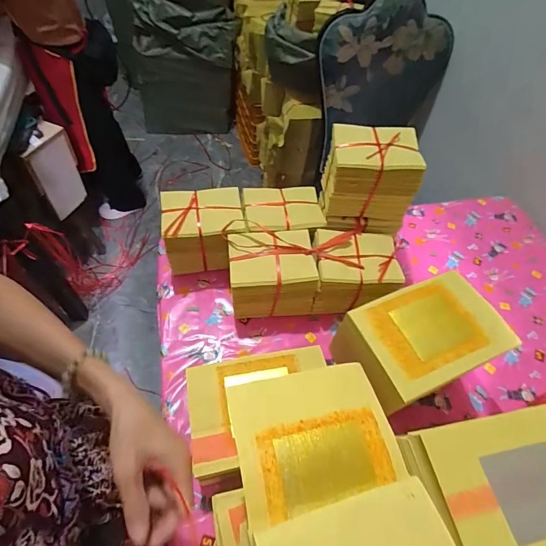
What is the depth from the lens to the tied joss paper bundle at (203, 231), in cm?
75.7
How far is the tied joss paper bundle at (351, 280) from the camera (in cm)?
73.9
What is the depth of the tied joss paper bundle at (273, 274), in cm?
72.1
